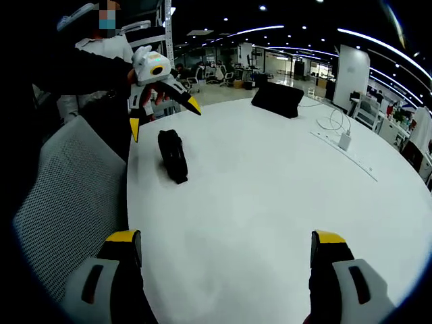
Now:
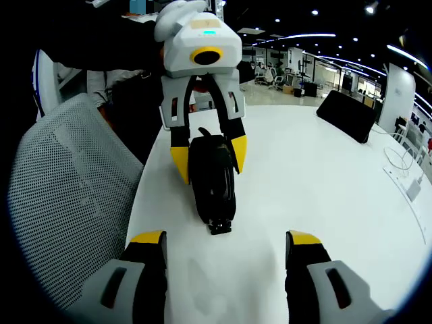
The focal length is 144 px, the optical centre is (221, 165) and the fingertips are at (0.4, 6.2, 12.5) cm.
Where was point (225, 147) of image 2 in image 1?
[174, 131]
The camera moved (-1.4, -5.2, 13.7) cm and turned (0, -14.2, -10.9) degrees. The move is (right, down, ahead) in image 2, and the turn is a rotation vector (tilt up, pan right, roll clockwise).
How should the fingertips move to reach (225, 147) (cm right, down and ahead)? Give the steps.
In image 1: (174, 131)
Lens distortion: too large to triangulate
Depth ≈ 14.1 cm
Right of the camera = (x - centre x) · depth / focal length = (225 - 221) · 14.1 / 144 = 0.4 cm
Down from the camera = (y - centre y) · depth / focal length = (147 - 165) · 14.1 / 144 = -1.8 cm
From the fingertips = (right, down, depth) - fingertips = (0.4, -1.8, 14.1) - (0.4, 6.2, 12.5) = (0.0, -8.0, 1.6) cm
Would closing now pinch that exact spot? no
